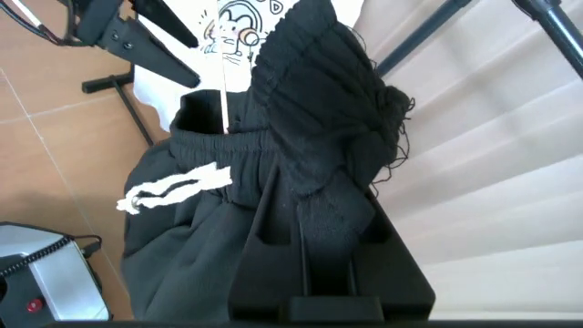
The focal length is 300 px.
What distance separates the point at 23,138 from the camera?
102.3 centimetres

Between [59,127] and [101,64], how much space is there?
336 millimetres

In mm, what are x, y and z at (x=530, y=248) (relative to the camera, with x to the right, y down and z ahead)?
(626, 213, 755)

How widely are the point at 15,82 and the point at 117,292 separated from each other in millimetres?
855

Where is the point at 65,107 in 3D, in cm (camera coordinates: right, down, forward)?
(-86.0, -22.4, 112.1)

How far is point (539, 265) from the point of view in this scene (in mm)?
756

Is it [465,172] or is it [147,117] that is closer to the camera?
[465,172]

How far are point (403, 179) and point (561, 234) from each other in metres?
0.422

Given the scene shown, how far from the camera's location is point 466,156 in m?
0.792

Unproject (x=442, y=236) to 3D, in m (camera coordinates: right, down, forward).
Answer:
(0.500, 0.230, 0.958)

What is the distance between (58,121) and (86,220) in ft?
1.304

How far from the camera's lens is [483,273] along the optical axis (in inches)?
35.10

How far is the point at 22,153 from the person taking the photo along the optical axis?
100.6 centimetres

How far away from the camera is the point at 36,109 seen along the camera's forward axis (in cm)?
107.4

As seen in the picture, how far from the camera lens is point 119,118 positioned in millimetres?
1201

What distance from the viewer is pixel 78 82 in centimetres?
117.8

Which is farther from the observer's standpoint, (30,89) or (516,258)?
(30,89)

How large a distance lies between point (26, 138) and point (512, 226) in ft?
5.103

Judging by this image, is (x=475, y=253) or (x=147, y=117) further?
(x=147, y=117)

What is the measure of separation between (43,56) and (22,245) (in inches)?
31.78

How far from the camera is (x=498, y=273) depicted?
0.857m
